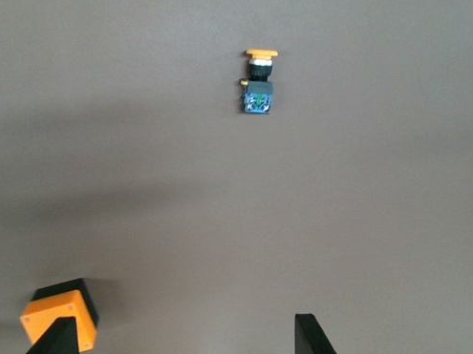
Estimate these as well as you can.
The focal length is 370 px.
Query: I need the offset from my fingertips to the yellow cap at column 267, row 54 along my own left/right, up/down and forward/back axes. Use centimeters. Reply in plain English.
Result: Head 8.2 cm to the right, 18.5 cm up and 30.1 cm forward.
